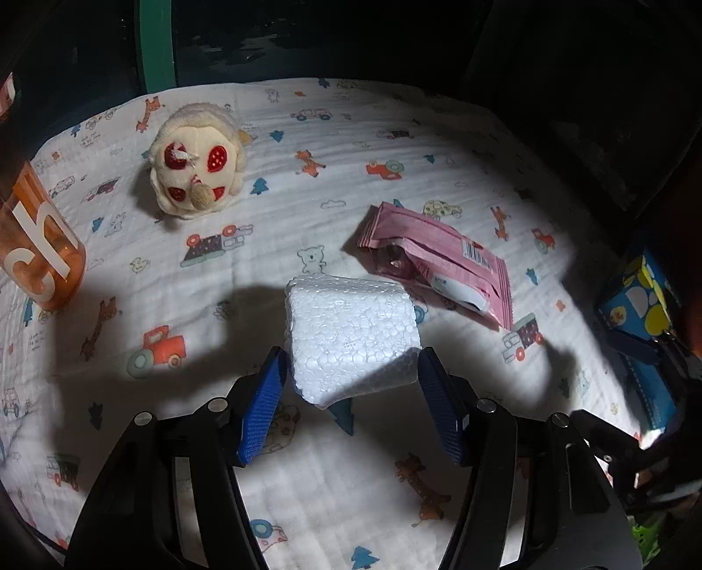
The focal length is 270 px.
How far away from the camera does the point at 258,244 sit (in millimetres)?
186

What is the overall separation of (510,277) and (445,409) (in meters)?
0.178

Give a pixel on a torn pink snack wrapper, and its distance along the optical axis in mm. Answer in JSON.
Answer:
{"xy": [443, 263], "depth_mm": 174}

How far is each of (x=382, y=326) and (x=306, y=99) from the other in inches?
13.88

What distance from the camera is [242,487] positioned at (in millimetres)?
105

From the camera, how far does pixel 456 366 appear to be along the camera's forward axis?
0.536 ft

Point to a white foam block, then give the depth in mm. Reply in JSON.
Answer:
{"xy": [351, 338], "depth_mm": 112}

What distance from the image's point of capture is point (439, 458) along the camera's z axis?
0.130 m

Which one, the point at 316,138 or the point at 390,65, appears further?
the point at 390,65

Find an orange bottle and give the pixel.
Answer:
(35, 259)

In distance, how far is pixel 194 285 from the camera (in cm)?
16.1

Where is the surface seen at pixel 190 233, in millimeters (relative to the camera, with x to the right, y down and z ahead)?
(-127, -39, 182)

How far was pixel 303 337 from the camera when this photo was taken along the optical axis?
106 mm

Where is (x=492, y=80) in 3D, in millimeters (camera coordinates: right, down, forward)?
(314, -458, 424)

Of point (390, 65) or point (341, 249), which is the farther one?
point (390, 65)

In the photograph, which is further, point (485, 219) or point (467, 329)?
point (485, 219)

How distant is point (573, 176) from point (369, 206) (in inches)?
19.26

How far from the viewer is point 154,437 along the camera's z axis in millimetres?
53

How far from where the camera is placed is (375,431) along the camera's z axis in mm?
136

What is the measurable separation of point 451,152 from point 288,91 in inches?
9.57

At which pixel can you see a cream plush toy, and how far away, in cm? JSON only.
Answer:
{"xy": [193, 176], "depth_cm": 14.5}
